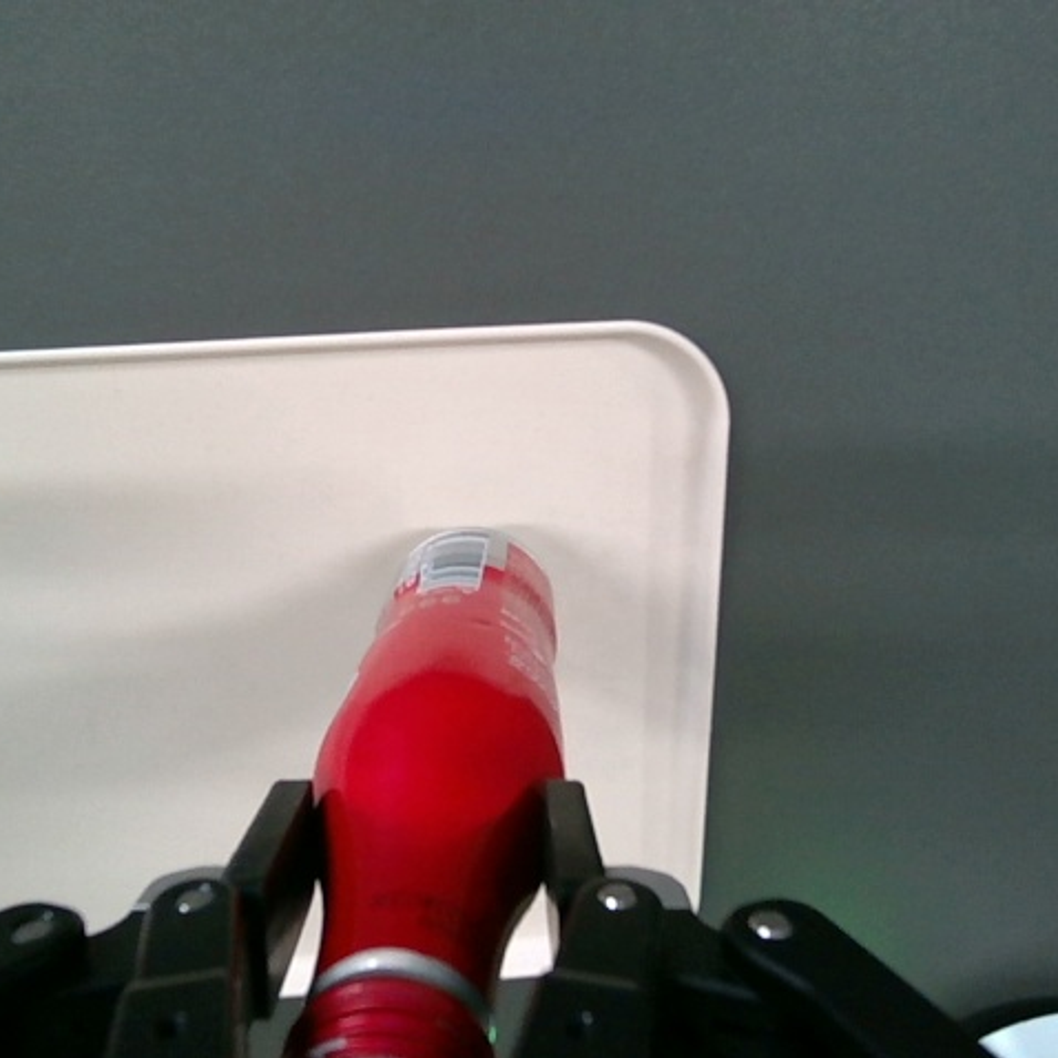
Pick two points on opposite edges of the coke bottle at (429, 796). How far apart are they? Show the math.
Physical size: about 3.8 cm
Opposite edges: (312, 793), (542, 800)
Apparent size = sqrt((542 - 312)^2 + (800 - 793)^2) = 230 px
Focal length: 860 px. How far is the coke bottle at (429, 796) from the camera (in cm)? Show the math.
Depth = focal length * physical size / apparent size = 860 * 3.8 / 230 = 14.2 cm
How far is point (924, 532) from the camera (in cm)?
30.3
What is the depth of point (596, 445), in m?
0.286
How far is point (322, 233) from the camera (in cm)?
26.0
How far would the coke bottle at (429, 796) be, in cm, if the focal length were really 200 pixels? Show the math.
Depth = focal length * physical size / apparent size = 200 * 3.8 / 230 = 3.3 cm
